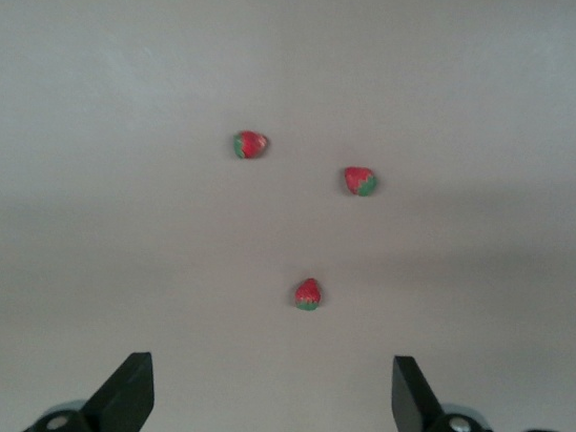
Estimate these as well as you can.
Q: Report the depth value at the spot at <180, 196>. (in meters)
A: 0.496
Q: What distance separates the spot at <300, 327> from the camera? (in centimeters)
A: 52.7
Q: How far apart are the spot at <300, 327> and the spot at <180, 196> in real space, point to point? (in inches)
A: 8.8
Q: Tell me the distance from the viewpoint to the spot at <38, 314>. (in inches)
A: 21.6
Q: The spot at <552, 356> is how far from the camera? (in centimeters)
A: 51.2
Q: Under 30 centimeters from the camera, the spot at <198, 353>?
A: no
